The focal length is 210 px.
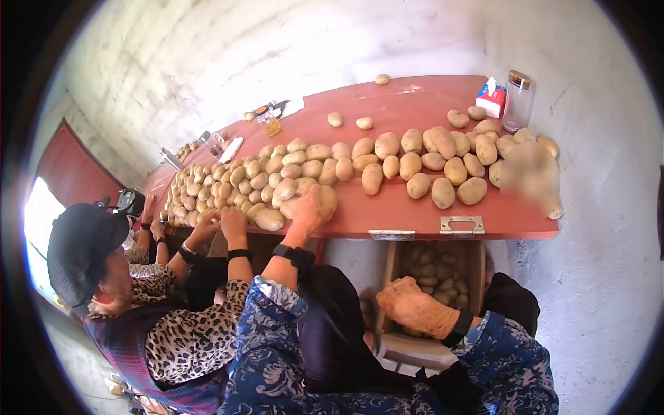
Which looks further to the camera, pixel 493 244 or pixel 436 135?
pixel 493 244

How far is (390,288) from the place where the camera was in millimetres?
348

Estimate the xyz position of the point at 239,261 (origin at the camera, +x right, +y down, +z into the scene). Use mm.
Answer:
(-262, 112, 443)

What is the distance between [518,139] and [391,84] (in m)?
0.612

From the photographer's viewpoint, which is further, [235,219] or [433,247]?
[433,247]

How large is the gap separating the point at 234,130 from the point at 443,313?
131.9 cm

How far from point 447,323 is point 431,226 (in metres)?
0.223

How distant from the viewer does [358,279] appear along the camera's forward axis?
82.4cm

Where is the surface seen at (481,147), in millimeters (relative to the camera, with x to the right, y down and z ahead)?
(301, -154, 409)

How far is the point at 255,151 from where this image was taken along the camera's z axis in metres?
0.855

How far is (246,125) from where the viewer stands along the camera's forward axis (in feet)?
3.311

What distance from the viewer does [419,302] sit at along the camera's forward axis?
0.928ft

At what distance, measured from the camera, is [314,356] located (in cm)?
36.9

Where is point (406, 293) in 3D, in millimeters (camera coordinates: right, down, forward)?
(87, 125, 311)

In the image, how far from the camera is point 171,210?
71.1cm

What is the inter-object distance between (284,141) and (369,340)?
2.695ft

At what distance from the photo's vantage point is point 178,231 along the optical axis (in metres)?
1.166

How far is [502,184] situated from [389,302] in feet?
1.176

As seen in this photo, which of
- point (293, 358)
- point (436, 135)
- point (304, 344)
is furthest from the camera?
point (436, 135)

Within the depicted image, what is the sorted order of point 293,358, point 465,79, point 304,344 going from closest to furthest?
1. point 293,358
2. point 304,344
3. point 465,79

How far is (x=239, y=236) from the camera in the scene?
0.471 m

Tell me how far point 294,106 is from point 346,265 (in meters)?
0.792
